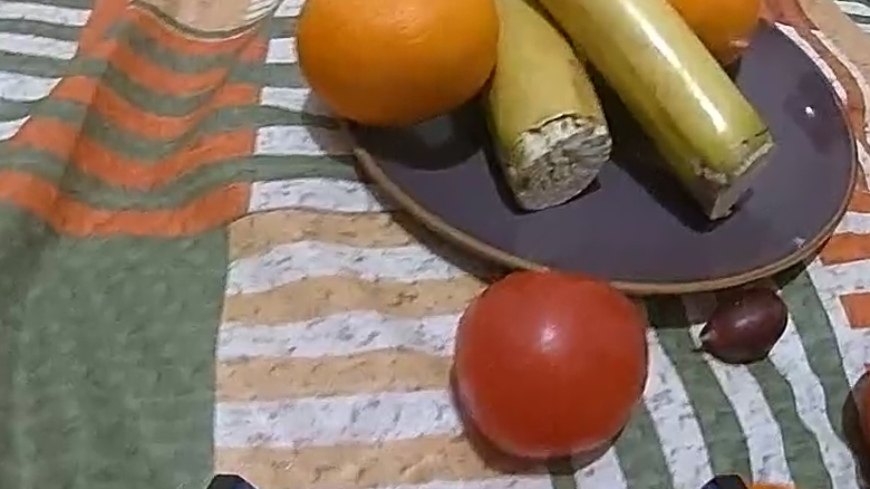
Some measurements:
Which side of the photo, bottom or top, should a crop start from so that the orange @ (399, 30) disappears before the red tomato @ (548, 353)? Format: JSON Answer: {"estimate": "top"}
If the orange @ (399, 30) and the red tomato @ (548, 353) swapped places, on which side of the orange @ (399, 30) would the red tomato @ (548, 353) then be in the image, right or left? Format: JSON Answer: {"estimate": "left"}
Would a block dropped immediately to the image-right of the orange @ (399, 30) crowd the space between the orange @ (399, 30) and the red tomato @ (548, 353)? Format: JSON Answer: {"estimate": "yes"}
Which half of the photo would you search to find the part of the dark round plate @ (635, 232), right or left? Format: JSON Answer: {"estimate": "right"}
